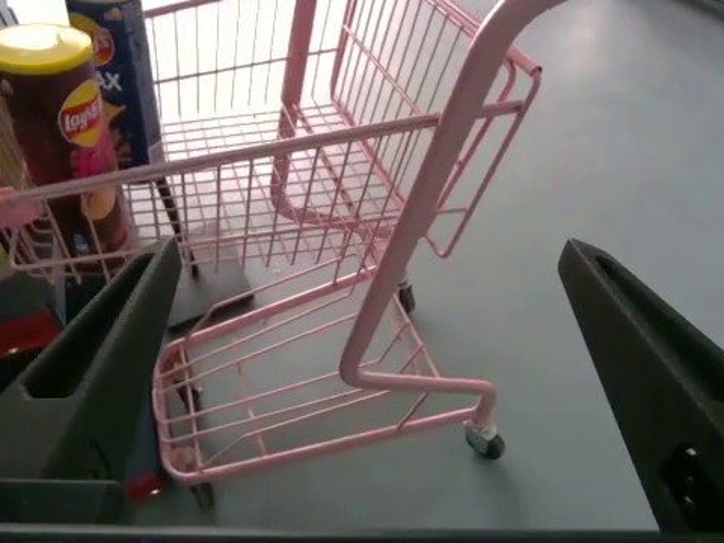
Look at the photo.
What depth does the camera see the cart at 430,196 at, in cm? 44.0
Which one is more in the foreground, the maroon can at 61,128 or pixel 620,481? maroon can at 61,128
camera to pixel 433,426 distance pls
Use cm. 86.5
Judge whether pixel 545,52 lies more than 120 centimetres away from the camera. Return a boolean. True
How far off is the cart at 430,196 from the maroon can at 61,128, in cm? 29.5
